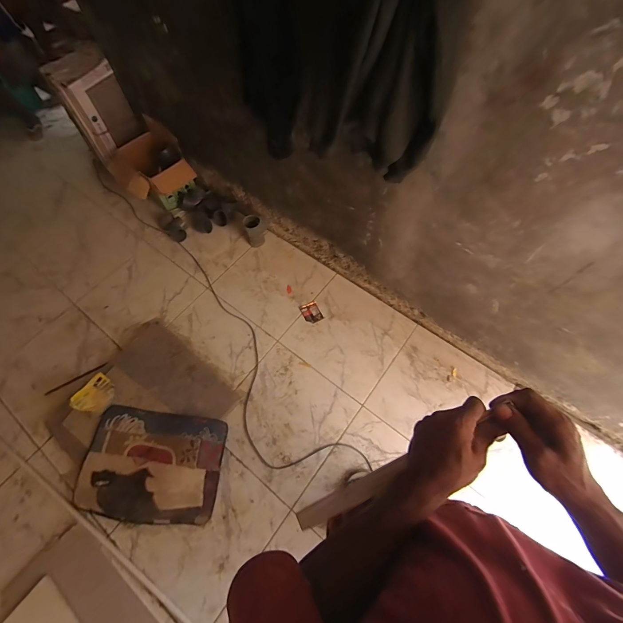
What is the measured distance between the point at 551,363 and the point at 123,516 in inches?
67.30

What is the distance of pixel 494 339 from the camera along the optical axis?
1249 millimetres

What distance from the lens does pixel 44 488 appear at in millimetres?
1278

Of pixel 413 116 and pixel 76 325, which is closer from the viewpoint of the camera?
pixel 413 116

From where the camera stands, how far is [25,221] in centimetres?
196.9

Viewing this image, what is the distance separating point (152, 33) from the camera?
1.222 metres

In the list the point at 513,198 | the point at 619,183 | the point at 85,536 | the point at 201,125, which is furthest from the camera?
the point at 201,125

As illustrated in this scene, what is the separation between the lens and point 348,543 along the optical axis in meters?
0.318

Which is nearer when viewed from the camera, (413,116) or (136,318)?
(413,116)

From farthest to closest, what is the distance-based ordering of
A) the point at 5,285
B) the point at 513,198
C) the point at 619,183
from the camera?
the point at 5,285 > the point at 513,198 > the point at 619,183

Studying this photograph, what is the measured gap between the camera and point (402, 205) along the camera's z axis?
3.369 ft

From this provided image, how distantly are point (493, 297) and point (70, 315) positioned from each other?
2013mm

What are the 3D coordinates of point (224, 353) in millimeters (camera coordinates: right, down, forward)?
(-425, 205, 1498)

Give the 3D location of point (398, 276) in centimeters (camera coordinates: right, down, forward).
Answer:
(38.6, -15.6, 135.4)

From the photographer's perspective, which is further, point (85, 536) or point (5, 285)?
point (5, 285)

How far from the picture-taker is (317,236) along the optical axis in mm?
1541

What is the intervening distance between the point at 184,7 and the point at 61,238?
1.538 metres

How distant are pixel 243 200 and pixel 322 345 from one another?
93.4cm

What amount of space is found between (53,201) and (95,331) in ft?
3.633

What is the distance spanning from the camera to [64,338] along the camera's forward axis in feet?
5.154

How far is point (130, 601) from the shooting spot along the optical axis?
1.084m

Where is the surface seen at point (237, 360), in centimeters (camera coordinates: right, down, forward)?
(-35.8, 23.6, 148.5)

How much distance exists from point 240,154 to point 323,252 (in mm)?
613
